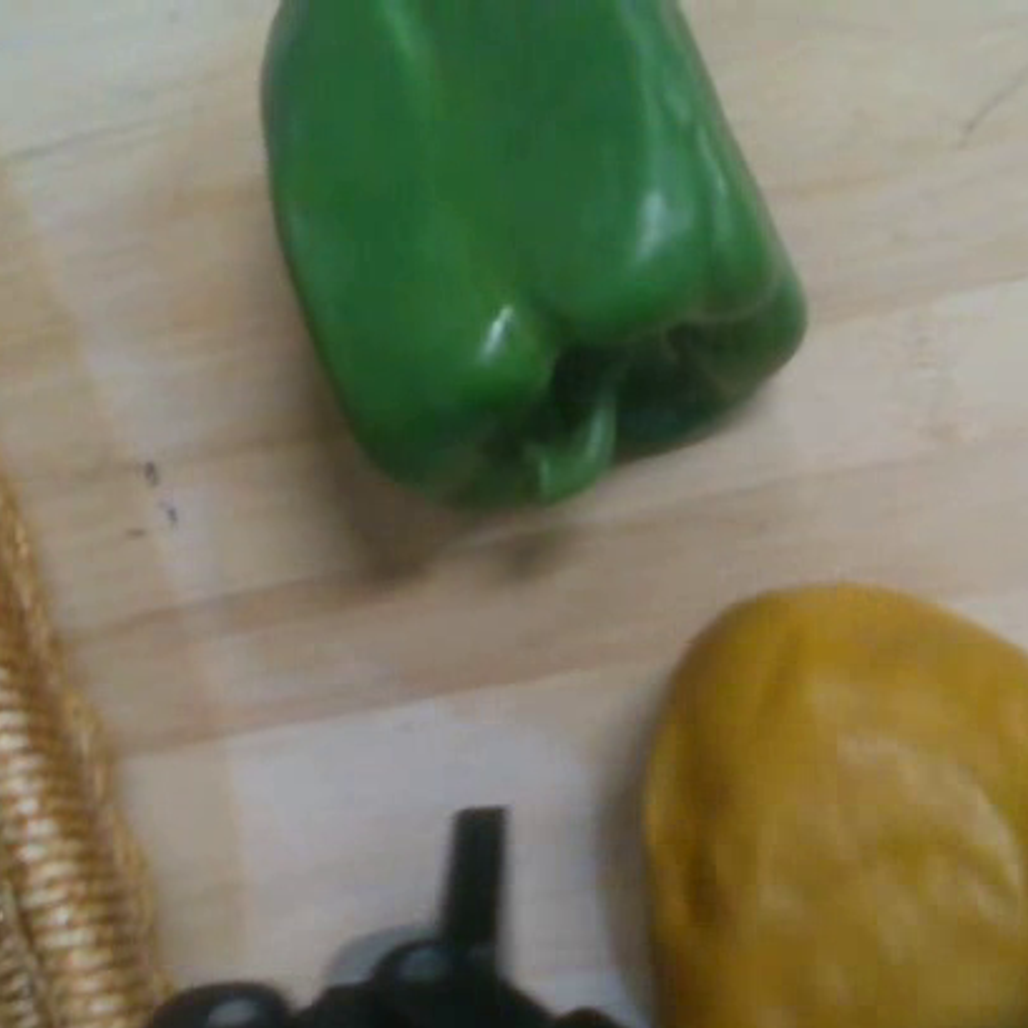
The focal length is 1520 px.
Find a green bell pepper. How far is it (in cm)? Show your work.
Location: (519, 229)
Endpoints: (301, 302), (725, 118)
Apparent span = sqrt((725 - 301)^2 + (302 - 118)^2) = 462 px
Real span: about 6.2 cm
Depth = focal length * real span / apparent span = 1520 * 6.2 / 462 = 20.4 cm
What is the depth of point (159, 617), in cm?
26.7
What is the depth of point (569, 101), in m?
0.199
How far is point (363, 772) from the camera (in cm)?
25.8
